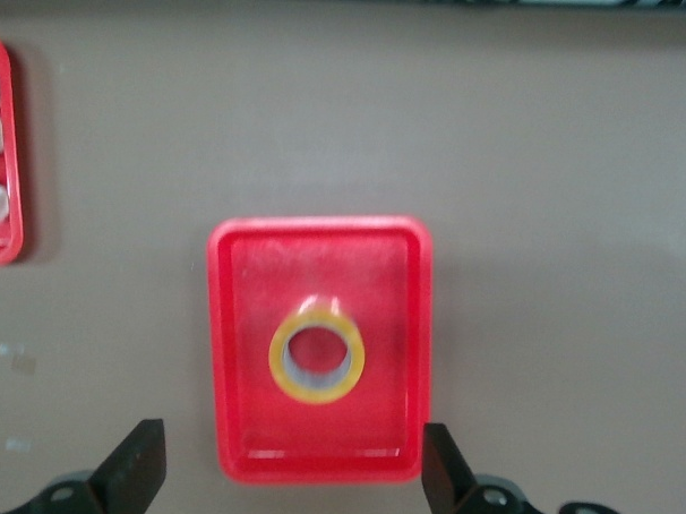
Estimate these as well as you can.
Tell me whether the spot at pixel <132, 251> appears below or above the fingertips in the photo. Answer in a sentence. The spot at pixel <132, 251> appears above the fingertips in the photo.
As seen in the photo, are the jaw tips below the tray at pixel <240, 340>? Yes.
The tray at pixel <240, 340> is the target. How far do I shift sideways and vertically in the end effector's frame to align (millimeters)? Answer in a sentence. The alignment correction needed for the tray at pixel <240, 340> in the end effector's frame is 95 millimeters left and 71 millimeters down.
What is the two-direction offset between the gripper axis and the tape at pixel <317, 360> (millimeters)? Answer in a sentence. To line the gripper up with the tape at pixel <317, 360> in its own frame, it should move 3 millimeters right and 97 millimeters down.
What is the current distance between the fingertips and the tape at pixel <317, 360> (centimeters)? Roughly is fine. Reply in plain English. Straight-line range from the fingertips to the tape at pixel <317, 360>: 40 centimeters.
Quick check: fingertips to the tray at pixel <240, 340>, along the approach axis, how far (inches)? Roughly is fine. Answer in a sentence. The along-axis distance from the fingertips to the tray at pixel <240, 340> works out to 15 inches.
